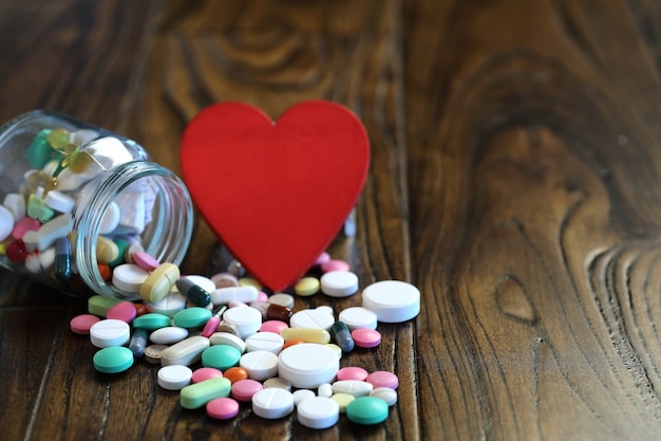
**is the camera less than 70 cm away from the dark capsule at pixel (62, 259)**
Yes

**Can you tell how far the pill at pixel (307, 365) is from the camera? No need to be exact. Use a full sentence.**
Relative to the camera, the pill at pixel (307, 365) sits at a depth of 36 cm.

**What's the distance to the red heart shape from the camera position? No need to be exact. Use a full sentence.**
The red heart shape is at a depth of 42 cm.

**I want to know how far the yellow capsule at pixel (306, 334) is from the camera. No need to be exact. Use a full sentence.**
From where the picture was taken, the yellow capsule at pixel (306, 334) is about 38 cm away.

**How far off is the jar mouth at pixel (157, 222) from the dark capsule at pixel (62, 259)? No need to be exact. Use a full sentence.**
The distance from the dark capsule at pixel (62, 259) to the jar mouth at pixel (157, 222) is 4 cm.

